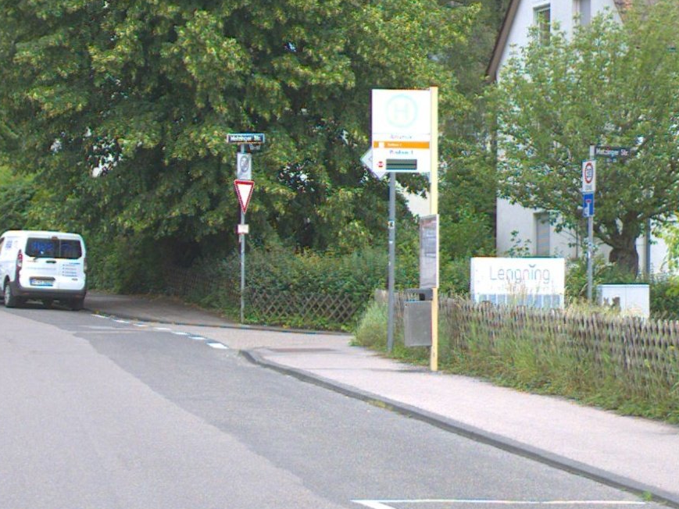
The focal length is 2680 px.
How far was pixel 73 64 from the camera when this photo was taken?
6164 centimetres

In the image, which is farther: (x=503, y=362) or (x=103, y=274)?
(x=103, y=274)

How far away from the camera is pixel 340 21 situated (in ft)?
201

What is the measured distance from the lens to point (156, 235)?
6300 cm

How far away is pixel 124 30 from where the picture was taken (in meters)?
62.1

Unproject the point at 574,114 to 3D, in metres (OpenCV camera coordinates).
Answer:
(5.25, -3.12, 59.80)

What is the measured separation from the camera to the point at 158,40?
60.0m

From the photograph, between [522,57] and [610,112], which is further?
[522,57]

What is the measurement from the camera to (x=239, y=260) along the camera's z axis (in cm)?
6236

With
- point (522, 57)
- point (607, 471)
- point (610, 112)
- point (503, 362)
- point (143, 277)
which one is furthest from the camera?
point (522, 57)

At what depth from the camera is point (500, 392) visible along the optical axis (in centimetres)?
2885

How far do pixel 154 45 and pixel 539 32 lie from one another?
1674 centimetres

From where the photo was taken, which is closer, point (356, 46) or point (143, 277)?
point (356, 46)

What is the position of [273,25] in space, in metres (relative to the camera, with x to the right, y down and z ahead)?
(-1.49, -5.19, 60.98)

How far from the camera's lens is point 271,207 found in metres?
59.5

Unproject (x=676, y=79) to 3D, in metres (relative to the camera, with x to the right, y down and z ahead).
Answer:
(7.50, -3.88, 59.54)

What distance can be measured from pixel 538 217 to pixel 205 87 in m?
15.2

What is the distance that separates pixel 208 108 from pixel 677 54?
421 inches

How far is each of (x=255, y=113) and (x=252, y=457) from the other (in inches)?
1604

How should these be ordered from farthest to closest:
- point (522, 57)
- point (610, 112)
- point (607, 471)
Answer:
1. point (522, 57)
2. point (610, 112)
3. point (607, 471)

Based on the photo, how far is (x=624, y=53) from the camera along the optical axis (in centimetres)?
5996

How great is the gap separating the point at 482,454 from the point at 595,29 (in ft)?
162

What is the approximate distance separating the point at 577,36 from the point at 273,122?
730cm
